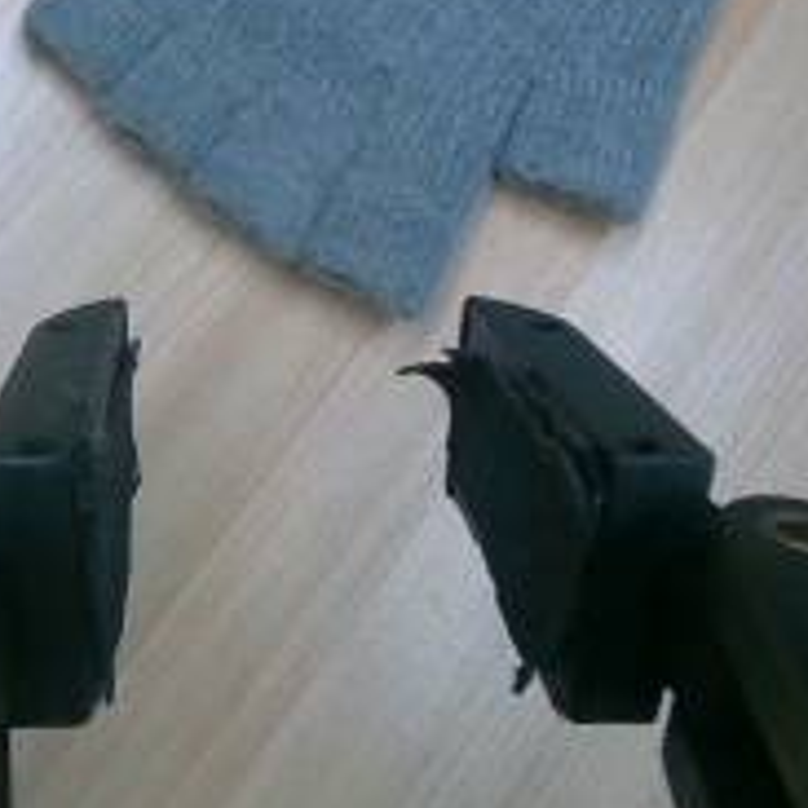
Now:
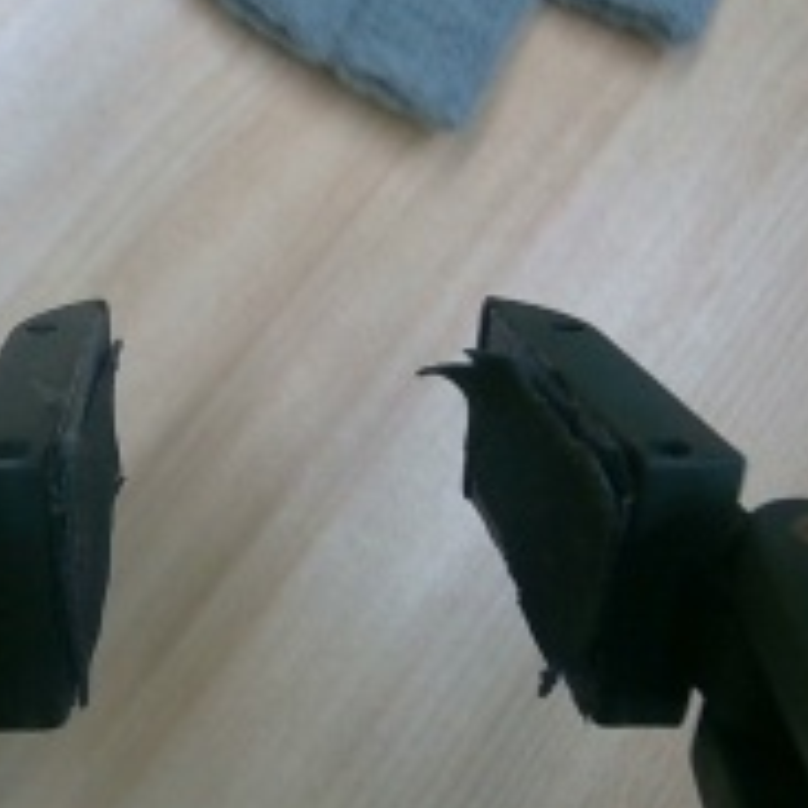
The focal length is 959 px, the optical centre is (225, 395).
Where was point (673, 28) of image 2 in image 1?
[616, 210]
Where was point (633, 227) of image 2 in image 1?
hidden
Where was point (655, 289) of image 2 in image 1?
hidden
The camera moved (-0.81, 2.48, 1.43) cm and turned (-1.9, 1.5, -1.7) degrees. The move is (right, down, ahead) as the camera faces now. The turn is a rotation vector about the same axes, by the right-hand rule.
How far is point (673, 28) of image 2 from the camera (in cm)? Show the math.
In image 1: (616, 210)
Lens distortion: small
Corrected for the turn = (616, 210) rotated by (1.9, -1.5, 1.7) degrees = (595, 190)
Disparity in y = 190 − 28 = 162 px
Pixels from centre = 190 − 395 = -205 px
Depth = (focal length × move down − pixels from centre × move ahead) / disparity = (959 × 2.48 − (-205) × 1.43) / 162 = (2378.32 − (-293.15)) / 162 = 2671.47 / 162 = 16.5 cm
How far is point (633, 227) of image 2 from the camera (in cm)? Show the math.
In image 1: hidden, so can't triangulate
Depth by eye ≈ 16.6 cm
